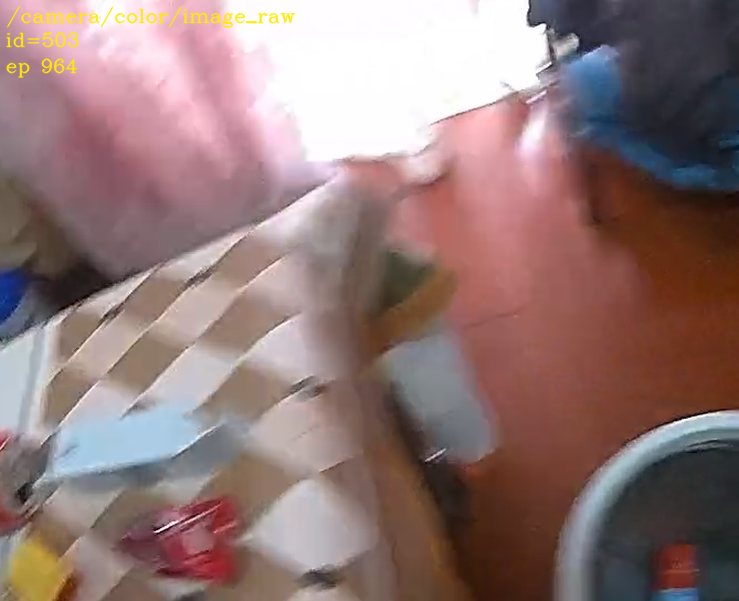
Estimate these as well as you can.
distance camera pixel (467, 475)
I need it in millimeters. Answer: About 796 mm.
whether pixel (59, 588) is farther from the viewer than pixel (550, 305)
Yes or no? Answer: No.
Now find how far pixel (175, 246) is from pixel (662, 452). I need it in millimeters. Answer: About 848 mm.
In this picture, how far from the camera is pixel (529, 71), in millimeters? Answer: About 1151 mm.
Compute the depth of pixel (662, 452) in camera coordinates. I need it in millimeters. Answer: About 461 mm.
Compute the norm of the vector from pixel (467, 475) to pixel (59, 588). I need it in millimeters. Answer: About 538 mm.
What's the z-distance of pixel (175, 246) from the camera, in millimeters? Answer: About 1091 mm.
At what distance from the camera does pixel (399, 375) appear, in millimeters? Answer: About 660 mm.
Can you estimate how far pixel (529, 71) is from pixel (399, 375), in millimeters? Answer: About 734 mm.
